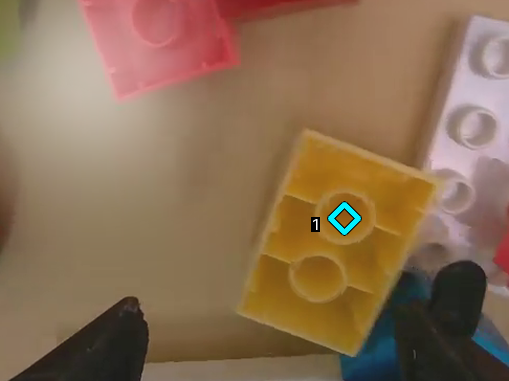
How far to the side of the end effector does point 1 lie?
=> Right 1.8 cm
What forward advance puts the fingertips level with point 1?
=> 1.4 cm
